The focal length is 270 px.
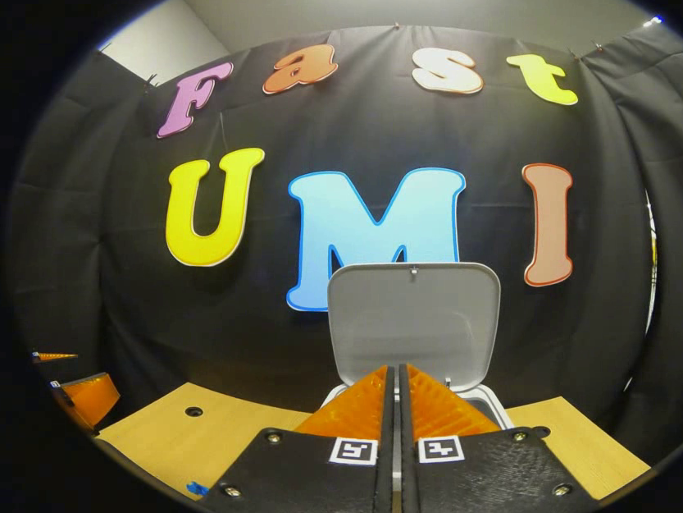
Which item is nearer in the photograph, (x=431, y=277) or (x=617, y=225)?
(x=431, y=277)

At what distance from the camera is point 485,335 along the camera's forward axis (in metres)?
0.22

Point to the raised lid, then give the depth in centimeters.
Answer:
[413,317], 22.4 centimeters

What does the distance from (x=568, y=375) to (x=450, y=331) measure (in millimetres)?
561

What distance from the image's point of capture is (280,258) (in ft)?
1.56

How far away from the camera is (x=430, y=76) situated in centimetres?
43.7

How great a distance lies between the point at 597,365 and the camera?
39.8 centimetres

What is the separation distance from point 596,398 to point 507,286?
1.872ft

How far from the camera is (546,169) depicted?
393 mm

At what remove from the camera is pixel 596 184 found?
37.5 centimetres

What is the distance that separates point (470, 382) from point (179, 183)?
0.69 meters

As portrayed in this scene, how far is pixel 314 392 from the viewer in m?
0.50

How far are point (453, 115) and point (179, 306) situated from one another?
0.74 m

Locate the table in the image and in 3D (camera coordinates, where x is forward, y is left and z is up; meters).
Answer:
(237, 436), at (0.422, 0.251, -0.423)

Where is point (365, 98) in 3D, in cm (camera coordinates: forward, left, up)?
(45.8, -3.2, 36.0)

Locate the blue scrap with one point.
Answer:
(196,489)

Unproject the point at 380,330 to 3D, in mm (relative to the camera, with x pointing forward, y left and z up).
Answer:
(231, -33, -74)

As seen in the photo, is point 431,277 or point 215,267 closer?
point 431,277

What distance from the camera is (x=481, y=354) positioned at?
8.86 inches
